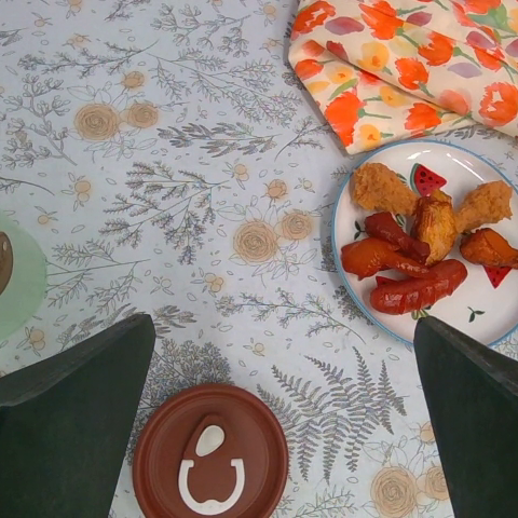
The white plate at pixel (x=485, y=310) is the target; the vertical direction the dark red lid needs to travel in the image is up.
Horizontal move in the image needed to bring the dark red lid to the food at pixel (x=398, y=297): right.
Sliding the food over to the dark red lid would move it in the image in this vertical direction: down.
